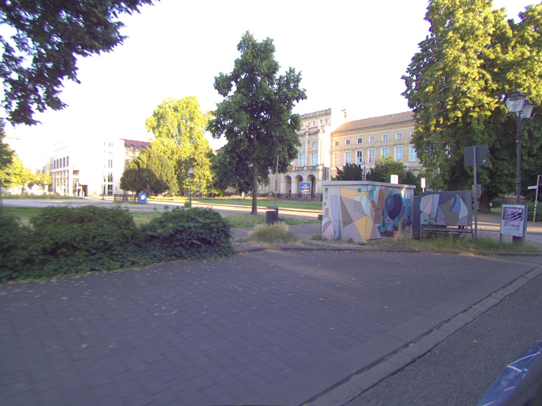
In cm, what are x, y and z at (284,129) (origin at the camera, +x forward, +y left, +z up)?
(1688, -63, 354)

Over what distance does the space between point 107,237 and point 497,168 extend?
116 ft

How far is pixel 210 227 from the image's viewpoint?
7.34m

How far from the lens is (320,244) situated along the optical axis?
8888mm

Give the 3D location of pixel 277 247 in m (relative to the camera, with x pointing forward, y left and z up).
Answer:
(8.54, -0.15, -1.07)

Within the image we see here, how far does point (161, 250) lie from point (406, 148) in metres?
78.1

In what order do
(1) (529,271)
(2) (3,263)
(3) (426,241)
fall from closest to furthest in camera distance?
(2) (3,263)
(1) (529,271)
(3) (426,241)

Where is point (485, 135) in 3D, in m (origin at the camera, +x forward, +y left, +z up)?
(31.04, -18.90, 5.76)

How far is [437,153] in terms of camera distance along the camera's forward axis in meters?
32.5

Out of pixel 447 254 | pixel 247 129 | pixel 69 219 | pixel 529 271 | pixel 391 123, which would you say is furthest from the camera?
pixel 391 123

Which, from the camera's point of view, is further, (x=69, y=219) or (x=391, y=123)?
(x=391, y=123)

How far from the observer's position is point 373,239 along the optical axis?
9.81 m

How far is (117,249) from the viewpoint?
5969mm

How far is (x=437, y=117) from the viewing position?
107 feet

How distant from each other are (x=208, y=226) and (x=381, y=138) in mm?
79612

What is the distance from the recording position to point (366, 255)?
8036 millimetres

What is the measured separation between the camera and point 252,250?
8.01 meters

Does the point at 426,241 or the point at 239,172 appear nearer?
the point at 426,241

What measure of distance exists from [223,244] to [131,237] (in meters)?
1.97

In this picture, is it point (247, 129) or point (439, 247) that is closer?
point (439, 247)

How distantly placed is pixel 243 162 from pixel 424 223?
10027mm

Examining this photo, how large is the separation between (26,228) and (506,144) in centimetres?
3776

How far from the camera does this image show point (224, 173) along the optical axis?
1775 cm
